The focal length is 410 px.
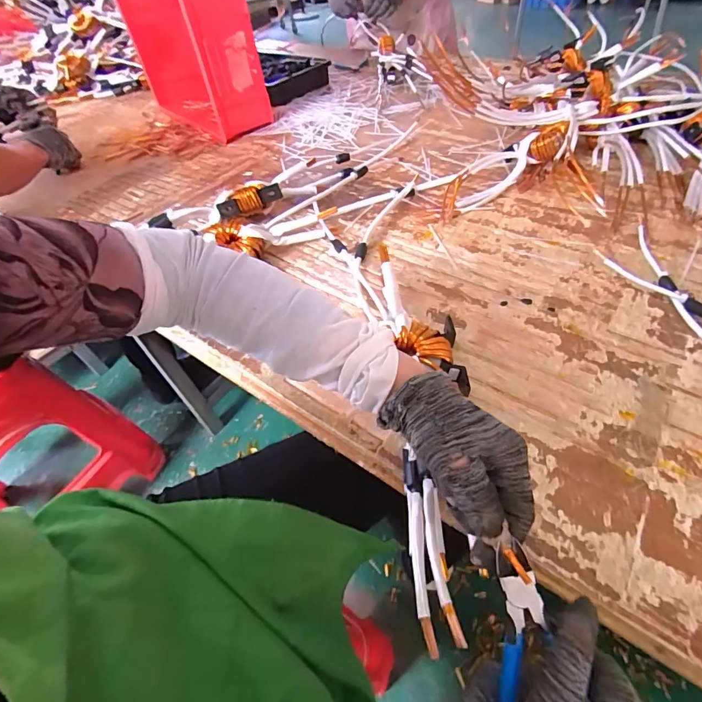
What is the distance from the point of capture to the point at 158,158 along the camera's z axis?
0.925 meters

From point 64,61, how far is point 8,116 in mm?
412

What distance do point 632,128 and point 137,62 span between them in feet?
4.623

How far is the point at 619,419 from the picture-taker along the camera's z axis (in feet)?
1.286

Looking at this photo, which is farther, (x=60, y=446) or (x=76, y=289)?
(x=60, y=446)

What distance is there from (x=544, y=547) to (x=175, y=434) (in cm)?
118.8

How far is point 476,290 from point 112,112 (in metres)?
1.246

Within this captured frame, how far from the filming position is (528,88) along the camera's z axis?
0.716 meters

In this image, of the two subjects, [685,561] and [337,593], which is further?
[337,593]

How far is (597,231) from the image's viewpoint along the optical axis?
565 mm

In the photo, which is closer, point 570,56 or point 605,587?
point 605,587

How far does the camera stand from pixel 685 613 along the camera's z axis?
296 millimetres

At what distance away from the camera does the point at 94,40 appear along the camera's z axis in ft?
4.085

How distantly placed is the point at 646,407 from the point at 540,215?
352 millimetres

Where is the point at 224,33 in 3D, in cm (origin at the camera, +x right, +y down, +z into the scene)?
(-25.4, -65.1, 79.8)

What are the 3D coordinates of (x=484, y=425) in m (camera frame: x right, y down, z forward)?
(0.089, 0.047, 0.265)

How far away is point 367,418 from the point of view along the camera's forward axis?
444 millimetres

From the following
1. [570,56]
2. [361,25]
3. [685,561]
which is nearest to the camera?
[685,561]

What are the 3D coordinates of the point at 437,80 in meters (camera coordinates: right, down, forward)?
(0.229, -0.711, 0.982)

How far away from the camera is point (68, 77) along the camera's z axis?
4.049ft

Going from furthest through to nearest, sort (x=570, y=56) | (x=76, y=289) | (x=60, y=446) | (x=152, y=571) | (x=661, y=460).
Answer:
(x=60, y=446), (x=570, y=56), (x=152, y=571), (x=661, y=460), (x=76, y=289)

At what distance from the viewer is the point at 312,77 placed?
1.082 meters

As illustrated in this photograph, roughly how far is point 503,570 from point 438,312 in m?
0.319
